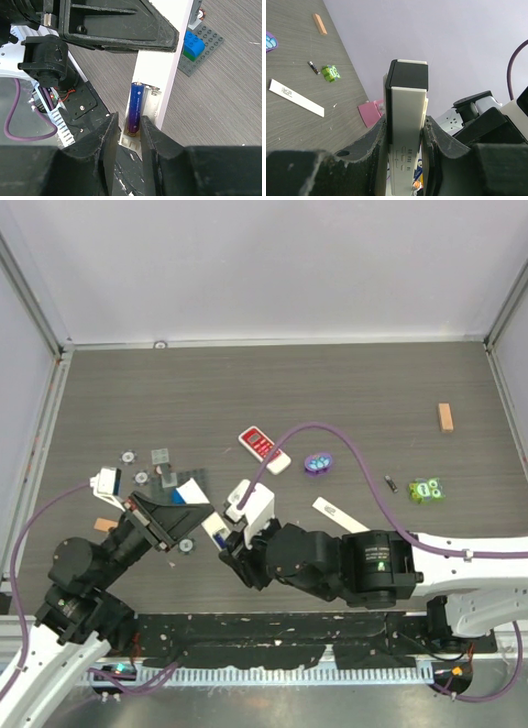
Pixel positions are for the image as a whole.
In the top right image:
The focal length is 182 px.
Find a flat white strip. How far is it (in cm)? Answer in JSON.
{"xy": [295, 97], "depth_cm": 41.7}
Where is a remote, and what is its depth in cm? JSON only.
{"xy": [407, 103], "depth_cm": 10.1}
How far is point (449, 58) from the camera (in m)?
0.83
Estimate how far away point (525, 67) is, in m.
0.80
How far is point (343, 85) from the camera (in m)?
0.67
